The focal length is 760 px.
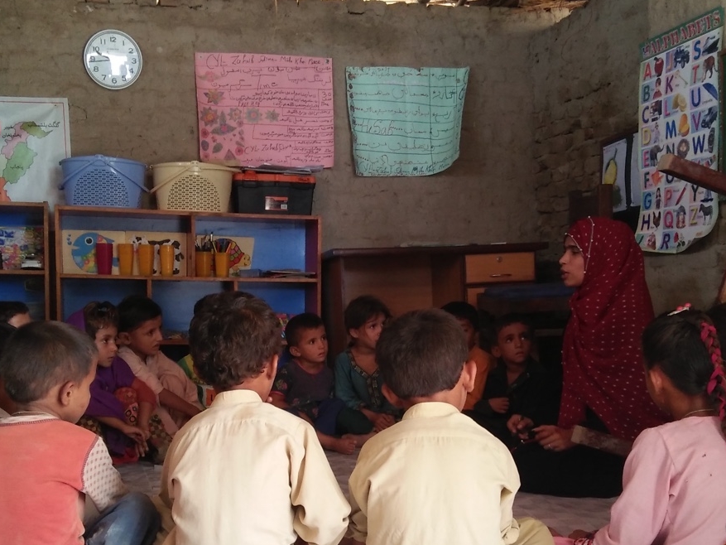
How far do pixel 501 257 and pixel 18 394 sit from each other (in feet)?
11.5

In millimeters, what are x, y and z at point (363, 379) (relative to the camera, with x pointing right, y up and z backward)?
(-2, -567, -3982)

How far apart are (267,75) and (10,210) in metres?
1.90

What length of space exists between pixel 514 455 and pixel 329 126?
113 inches

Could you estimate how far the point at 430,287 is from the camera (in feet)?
17.4

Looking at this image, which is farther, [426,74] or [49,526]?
[426,74]

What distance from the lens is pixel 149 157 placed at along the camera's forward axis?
496 cm

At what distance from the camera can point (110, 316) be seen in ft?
11.8

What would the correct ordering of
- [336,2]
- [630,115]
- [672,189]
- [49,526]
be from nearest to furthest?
[49,526]
[672,189]
[630,115]
[336,2]

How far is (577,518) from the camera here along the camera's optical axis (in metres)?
2.78

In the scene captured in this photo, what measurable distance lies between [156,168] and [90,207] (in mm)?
483

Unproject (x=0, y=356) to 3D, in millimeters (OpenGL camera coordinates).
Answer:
(-1034, -239, -2082)

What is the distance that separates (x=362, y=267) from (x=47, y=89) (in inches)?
92.5

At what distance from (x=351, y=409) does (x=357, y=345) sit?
0.35 m

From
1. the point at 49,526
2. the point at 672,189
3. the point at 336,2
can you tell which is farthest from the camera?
the point at 336,2

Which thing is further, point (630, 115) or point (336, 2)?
point (336, 2)

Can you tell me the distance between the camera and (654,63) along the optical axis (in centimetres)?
373

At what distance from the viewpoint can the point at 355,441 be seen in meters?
3.83

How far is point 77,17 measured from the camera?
487 centimetres

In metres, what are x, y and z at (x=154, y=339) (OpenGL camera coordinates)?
(-1.10, -0.35, -3.90)

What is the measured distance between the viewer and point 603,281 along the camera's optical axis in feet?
10.5

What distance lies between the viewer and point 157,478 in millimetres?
3352

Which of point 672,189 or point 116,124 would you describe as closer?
point 672,189
